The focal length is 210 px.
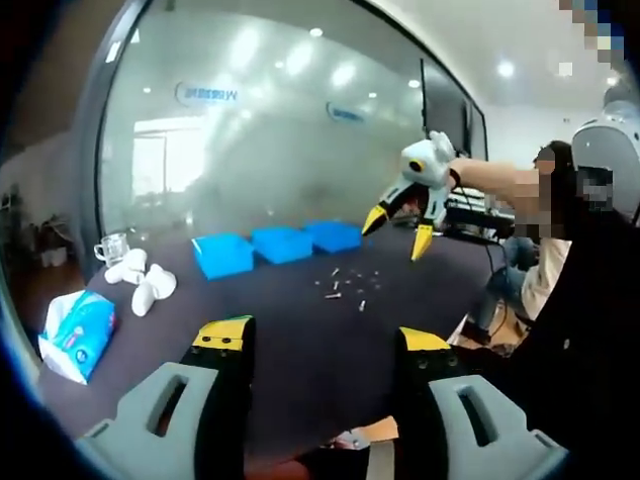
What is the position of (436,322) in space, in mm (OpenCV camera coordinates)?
(169, 123, 264)

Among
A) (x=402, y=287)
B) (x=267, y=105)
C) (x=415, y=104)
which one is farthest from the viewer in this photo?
(x=415, y=104)

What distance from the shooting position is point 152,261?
0.472 metres

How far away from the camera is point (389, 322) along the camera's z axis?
280 millimetres

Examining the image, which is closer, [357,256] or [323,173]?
[357,256]

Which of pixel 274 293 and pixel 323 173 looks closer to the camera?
pixel 274 293

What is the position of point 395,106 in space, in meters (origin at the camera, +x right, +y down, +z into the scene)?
(0.478, -0.846, 1.108)

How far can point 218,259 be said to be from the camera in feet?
1.336

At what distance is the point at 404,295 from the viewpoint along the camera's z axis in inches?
13.87

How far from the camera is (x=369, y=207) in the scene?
114.4 cm

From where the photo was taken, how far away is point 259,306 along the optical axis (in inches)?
12.71

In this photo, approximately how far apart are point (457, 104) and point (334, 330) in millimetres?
1325

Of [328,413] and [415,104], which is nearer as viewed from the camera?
[328,413]

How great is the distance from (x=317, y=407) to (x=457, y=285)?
1.191 ft

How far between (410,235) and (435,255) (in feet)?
0.778

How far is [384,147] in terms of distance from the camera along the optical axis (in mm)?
1120

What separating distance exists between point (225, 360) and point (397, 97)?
1524 mm

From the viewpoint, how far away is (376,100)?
100.8 cm

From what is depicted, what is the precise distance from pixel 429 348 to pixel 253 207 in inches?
30.54

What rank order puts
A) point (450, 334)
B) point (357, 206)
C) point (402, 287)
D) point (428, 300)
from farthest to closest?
point (357, 206) > point (402, 287) > point (428, 300) > point (450, 334)

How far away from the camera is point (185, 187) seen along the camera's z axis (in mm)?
608

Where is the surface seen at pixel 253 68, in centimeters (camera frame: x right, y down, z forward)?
(-26.8, -66.7, 60.6)

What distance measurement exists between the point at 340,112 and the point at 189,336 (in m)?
1.029
